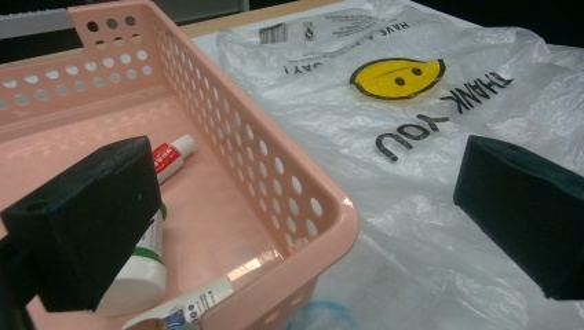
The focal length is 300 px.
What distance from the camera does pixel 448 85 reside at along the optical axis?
330 millimetres

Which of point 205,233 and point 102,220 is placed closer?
point 102,220

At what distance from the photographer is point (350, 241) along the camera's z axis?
0.105 m

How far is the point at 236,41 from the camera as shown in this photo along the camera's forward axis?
387 mm

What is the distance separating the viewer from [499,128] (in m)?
0.285

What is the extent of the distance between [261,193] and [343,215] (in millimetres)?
81

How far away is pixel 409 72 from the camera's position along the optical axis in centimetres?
33.6

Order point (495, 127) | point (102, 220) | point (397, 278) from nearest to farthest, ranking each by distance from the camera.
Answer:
point (102, 220)
point (397, 278)
point (495, 127)

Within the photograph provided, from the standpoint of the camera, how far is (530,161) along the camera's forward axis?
2.64 inches

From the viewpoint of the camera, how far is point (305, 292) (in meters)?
0.149

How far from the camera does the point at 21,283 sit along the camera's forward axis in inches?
1.94

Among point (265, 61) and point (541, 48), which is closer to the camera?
point (265, 61)

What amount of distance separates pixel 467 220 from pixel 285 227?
0.135m

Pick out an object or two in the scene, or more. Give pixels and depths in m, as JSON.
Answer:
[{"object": "bag", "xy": [413, 103], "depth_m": 0.308}, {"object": "basket wall", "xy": [276, 172], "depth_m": 0.154}]

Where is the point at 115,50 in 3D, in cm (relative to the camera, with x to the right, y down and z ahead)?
(-16.2, -10.5, 27.1)

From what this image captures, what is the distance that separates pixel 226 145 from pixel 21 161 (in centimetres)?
17.0

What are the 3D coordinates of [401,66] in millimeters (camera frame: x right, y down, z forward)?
(128, -116, 349)

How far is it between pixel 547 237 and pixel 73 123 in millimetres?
327
